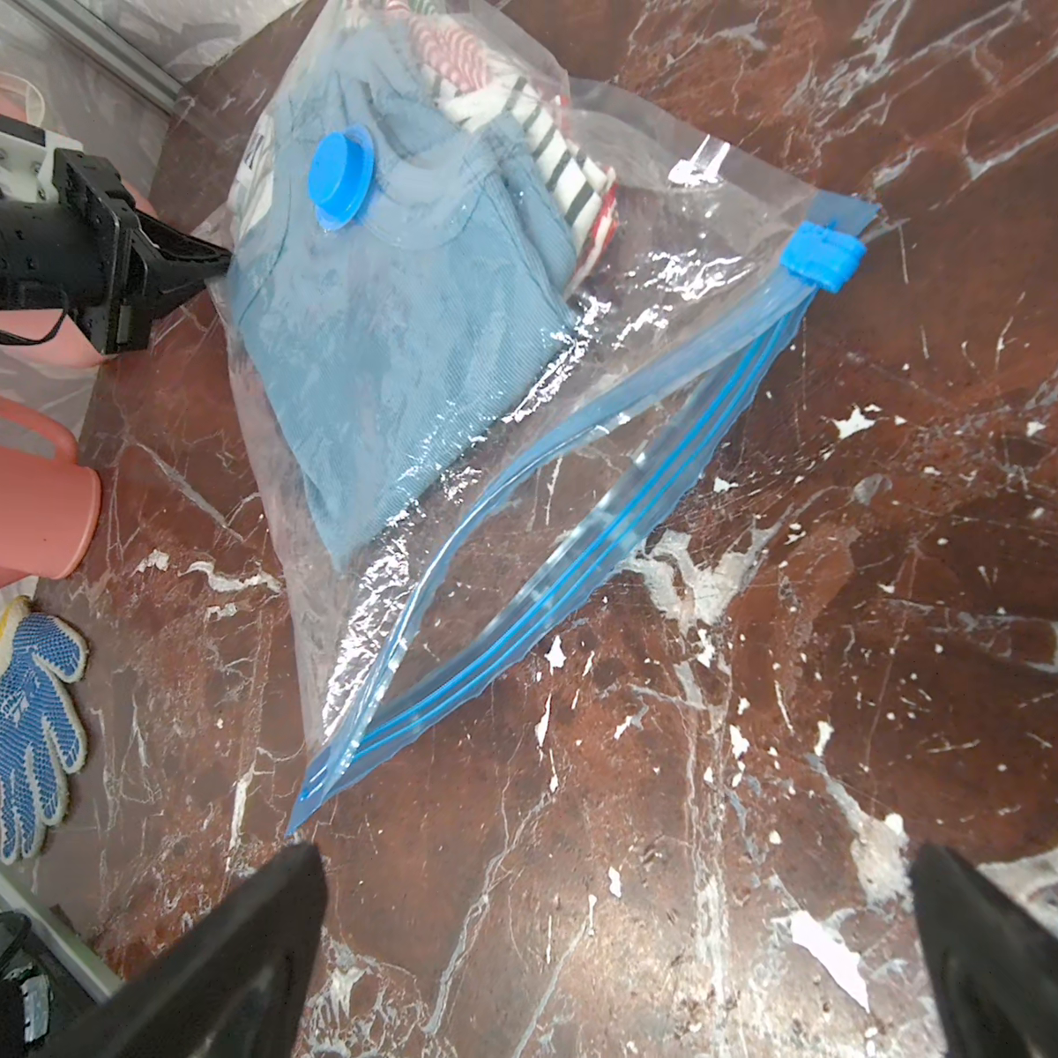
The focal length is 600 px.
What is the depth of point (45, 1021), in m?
0.37
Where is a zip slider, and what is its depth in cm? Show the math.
Pixel: (820, 255)
Edge pixels: (791, 238), (854, 271)
Span in pixels = sqrt((854 - 791)^2 + (271 - 238)^2) = 71 px
Real span: about 2.5 cm
Distance = focal length * real span / span in pixels = 600 * 2.5 / 71 = 21.1 cm
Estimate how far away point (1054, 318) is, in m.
0.18
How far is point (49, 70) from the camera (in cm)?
60.1
